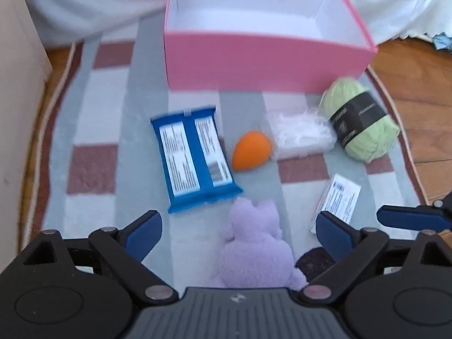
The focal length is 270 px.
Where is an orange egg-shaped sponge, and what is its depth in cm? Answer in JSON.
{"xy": [252, 149], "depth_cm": 30.5}
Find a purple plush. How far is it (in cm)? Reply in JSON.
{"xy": [255, 258], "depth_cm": 24.8}
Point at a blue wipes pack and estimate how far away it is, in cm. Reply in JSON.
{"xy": [196, 170], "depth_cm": 29.0}
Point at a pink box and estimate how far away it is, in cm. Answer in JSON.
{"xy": [277, 43], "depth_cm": 30.4}
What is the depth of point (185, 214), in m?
0.29
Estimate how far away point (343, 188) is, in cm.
30.8
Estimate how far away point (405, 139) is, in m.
0.40
